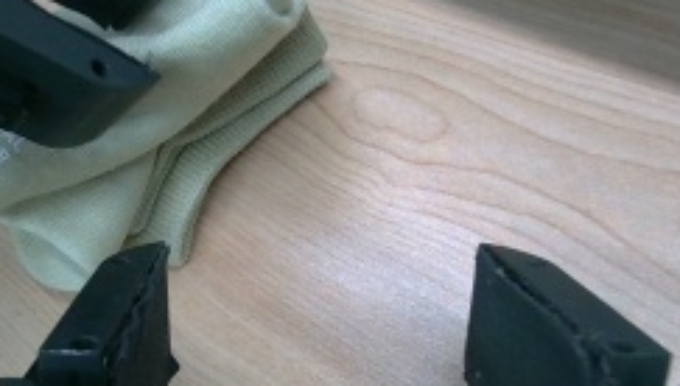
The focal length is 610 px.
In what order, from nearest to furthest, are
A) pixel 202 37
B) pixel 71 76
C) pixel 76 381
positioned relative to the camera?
pixel 76 381, pixel 71 76, pixel 202 37

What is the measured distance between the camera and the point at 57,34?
0.078 m

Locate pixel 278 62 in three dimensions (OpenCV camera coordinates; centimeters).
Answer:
(-1.5, -3.0, 14.3)

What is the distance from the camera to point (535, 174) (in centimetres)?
13.9

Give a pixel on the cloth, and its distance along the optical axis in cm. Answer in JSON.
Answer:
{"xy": [236, 40], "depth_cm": 10.4}

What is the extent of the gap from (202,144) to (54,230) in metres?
0.041

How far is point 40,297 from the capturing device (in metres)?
0.149

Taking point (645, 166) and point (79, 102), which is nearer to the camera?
point (79, 102)

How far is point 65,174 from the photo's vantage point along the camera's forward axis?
0.356ft

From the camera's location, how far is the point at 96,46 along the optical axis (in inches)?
3.29

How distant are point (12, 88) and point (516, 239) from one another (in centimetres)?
10.1

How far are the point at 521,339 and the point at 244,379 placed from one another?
6.9 centimetres

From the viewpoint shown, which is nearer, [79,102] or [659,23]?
[79,102]

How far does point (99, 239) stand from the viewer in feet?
0.401

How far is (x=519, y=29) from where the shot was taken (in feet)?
0.515

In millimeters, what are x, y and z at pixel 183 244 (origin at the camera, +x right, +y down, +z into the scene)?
(-38, 12, 143)

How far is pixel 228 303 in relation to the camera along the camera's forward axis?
139mm

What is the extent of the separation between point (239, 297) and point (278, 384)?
0.023 meters
